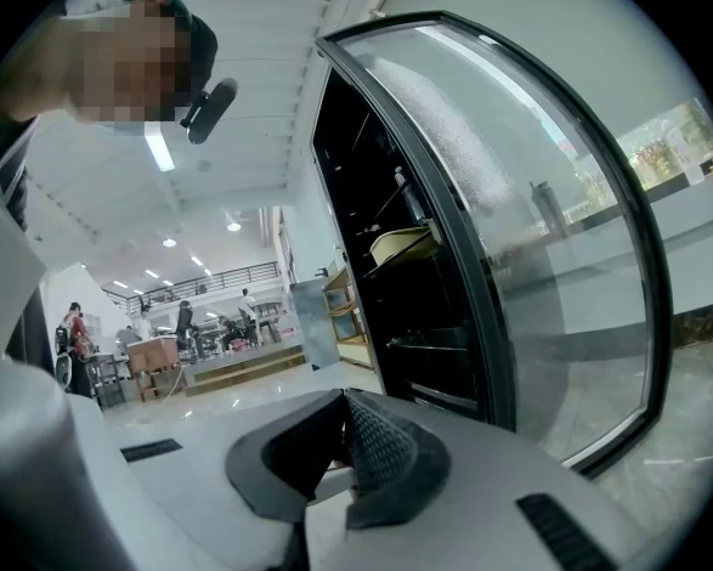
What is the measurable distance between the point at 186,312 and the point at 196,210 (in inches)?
70.30

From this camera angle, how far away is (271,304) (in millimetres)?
2857

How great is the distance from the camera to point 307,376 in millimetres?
1454

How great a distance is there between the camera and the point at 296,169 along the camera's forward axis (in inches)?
101.46

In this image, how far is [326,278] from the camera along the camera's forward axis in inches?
69.33

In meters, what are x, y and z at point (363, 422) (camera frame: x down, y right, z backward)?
(0.071, 0.005, -0.081)

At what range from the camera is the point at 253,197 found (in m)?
2.824

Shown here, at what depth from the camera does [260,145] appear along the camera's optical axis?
207.8 cm

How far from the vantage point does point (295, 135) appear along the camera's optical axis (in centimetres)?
211.4

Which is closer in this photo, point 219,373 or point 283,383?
point 283,383

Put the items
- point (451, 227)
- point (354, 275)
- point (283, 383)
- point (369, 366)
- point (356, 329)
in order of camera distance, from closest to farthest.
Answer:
point (451, 227) → point (354, 275) → point (369, 366) → point (283, 383) → point (356, 329)

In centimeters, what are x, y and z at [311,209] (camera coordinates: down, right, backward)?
(-104.4, -60.3, -237.2)

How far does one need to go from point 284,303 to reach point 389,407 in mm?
3080

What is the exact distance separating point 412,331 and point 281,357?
2026 millimetres

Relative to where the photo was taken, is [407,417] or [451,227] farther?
[451,227]

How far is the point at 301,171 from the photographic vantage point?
2452mm

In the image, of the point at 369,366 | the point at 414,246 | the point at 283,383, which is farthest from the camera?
the point at 283,383

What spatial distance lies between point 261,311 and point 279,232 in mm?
2154

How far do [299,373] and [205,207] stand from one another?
10.274 ft

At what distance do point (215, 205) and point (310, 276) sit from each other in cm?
210.4

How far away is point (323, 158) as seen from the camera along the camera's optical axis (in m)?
0.590

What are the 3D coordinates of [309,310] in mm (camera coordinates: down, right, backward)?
(229, -437, -1641)

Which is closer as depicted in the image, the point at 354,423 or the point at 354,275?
the point at 354,423
